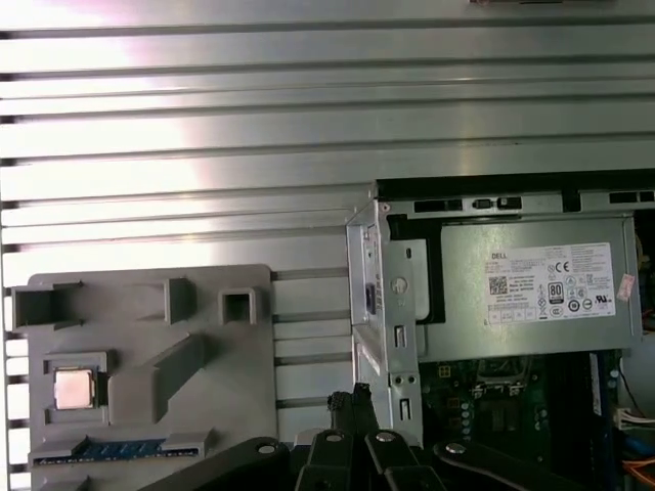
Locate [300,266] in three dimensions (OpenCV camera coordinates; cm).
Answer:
(-2.4, 1.4, 38.3)

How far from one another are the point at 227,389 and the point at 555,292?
0.28 meters

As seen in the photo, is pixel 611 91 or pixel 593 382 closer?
pixel 593 382

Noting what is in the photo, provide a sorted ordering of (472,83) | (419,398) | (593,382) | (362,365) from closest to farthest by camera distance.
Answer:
(419,398), (362,365), (593,382), (472,83)

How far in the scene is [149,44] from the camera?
0.38 meters

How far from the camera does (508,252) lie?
23.1 cm

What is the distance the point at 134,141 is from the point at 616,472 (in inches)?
20.90

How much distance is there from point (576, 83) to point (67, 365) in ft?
1.82

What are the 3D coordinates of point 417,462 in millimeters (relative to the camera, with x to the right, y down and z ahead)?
(24, 56, 106)

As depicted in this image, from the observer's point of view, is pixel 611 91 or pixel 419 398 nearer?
pixel 419 398

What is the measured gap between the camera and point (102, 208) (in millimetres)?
376

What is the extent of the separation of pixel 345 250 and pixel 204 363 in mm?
167

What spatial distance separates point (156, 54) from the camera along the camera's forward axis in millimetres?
383

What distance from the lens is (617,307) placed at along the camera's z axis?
0.23 m

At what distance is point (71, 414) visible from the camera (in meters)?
0.35

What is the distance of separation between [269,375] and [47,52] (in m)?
0.37

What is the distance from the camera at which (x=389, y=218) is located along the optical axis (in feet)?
0.72

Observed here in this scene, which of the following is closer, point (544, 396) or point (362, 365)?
point (362, 365)

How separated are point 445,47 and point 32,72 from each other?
15.63 inches

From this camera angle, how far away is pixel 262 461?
0.342ft

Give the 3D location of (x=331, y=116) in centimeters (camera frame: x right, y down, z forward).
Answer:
(0.5, -13.0, 38.9)

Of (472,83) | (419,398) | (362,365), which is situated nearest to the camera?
(419,398)

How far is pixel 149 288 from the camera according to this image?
0.37m
